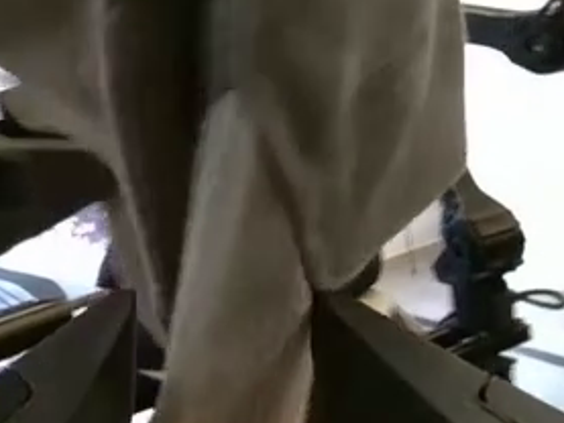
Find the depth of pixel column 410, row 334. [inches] 3.5 inches
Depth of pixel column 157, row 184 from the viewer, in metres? 0.096 metres
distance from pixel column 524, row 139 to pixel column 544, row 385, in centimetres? 121.8 centimetres
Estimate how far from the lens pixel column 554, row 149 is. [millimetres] 3091 millimetres
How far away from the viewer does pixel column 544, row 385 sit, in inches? 89.3 inches
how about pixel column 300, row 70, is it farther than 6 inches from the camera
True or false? False
